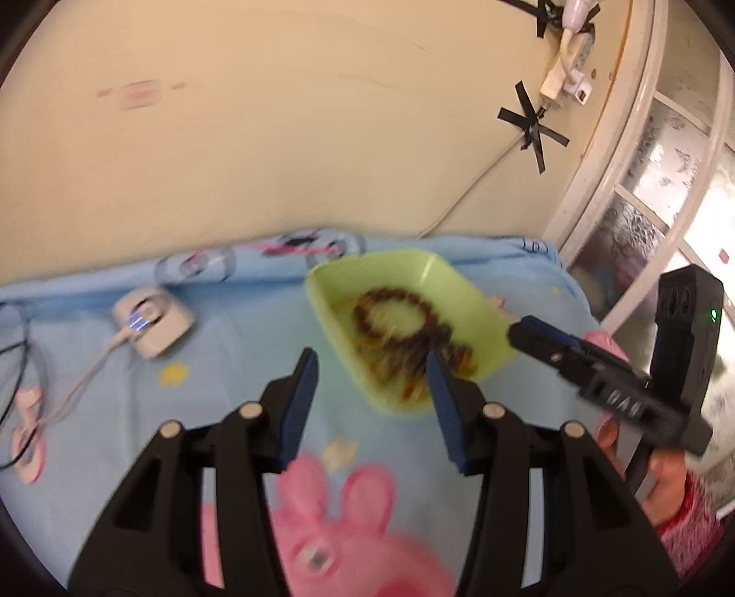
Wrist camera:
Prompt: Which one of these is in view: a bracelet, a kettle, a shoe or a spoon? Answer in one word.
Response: Bracelet

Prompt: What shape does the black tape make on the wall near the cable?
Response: The strips of black tape cross each other in a star-like shape.

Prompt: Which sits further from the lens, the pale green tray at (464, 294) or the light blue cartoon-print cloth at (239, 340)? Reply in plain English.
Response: Of the light blue cartoon-print cloth at (239, 340) and the pale green tray at (464, 294), the more remote from the camera is the pale green tray.

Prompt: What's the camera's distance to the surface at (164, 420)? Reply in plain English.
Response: The surface at (164, 420) has a depth from the camera of 6.5 inches.

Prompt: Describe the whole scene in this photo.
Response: A black two-fingered gripper reaches over a soft surface covered with a printed cloth, where a container holds a beaded loop and other small items. A pale device with a cable sits to the left, and a hand holds another black device at the right. Behind them are a plain cream wall with taped-up wiring and a paned window or door.

